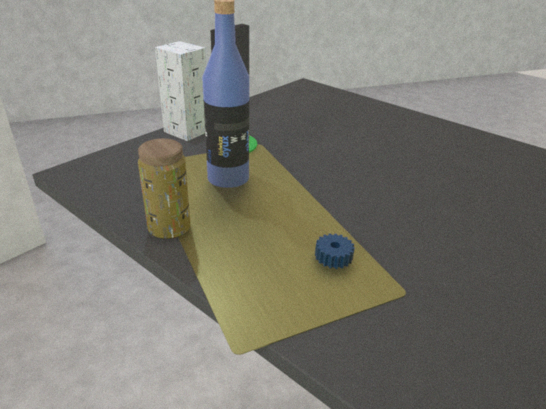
**How much distance separates the camera from point (x=136, y=198)? I need it in inches.**
Maybe 29.9 inches.

**Is distance camera to the bottle at pixel (x=226, y=104) smaller than 10 inches?**
no

**Tell me how far into the scene the gear at pixel (x=334, y=251) sits, measured from the camera. I need it in inches.**
Depth: 24.5 inches.

**Could you estimate how far point (x=192, y=89) is from the camera? I need it in inches.**
Around 35.7 inches.

**Looking at this photo, what's the depth of the box at pixel (x=181, y=88)? I need it in inches.**
Roughly 35.0 inches from the viewpoint.

**Quick one: how much further out is the jar at pixel (x=164, y=187) than point (x=465, y=365)? I need it in inches.**
By about 4.4 inches.

**What's the depth of point (x=226, y=324) in this frame? I need it in inches.**
21.0 inches or so.

